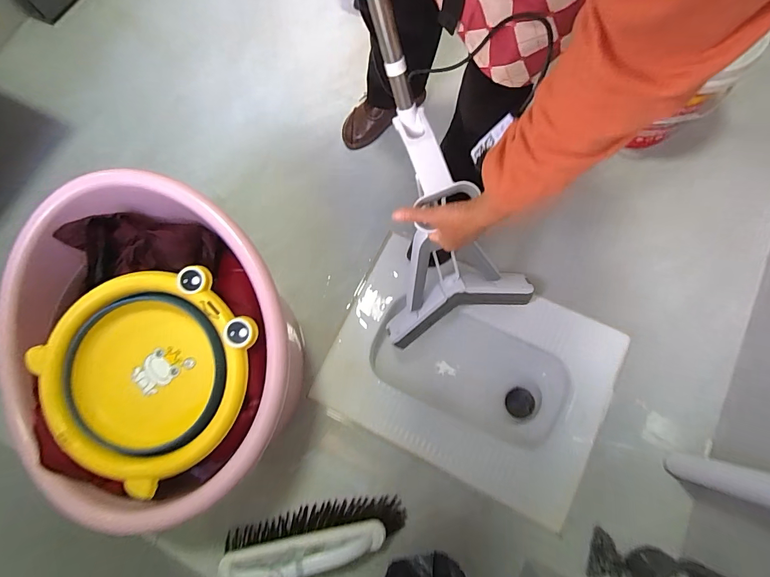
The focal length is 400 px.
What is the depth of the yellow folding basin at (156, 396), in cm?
60.1
